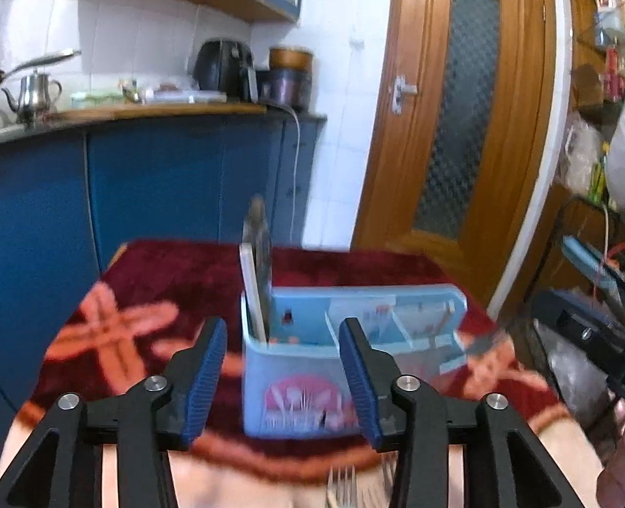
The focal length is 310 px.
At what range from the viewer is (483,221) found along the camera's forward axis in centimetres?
135.5

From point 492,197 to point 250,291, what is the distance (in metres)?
1.462

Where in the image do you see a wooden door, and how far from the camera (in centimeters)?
(466, 114), 118.9 centimeters

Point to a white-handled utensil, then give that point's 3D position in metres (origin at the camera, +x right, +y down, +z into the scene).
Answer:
(251, 287), at (-0.041, 0.023, 0.204)

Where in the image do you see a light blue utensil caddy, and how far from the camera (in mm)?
(297, 402), 198 mm

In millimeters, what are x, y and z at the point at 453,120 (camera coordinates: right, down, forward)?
(667, -605, 1219)

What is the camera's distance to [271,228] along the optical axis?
1398 millimetres

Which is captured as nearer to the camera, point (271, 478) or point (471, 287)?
point (271, 478)

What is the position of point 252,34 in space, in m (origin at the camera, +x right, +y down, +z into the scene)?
(-0.320, -1.277, 1.426)

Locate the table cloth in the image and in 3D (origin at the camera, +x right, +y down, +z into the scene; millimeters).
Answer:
(173, 283), at (-180, 39, 371)

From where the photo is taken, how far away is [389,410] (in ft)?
0.238

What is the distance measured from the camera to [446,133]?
125.6 centimetres

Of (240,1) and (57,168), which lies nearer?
(57,168)

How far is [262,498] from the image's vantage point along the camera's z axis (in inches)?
6.49

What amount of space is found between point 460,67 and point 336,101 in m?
0.668

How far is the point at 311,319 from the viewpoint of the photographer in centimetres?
24.0

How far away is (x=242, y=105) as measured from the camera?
87.1cm

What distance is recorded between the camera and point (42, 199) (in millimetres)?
411

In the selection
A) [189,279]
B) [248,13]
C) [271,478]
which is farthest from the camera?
[248,13]

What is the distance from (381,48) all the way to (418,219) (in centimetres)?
88.1

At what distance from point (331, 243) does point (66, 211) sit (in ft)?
4.725

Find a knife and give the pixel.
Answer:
(260,243)
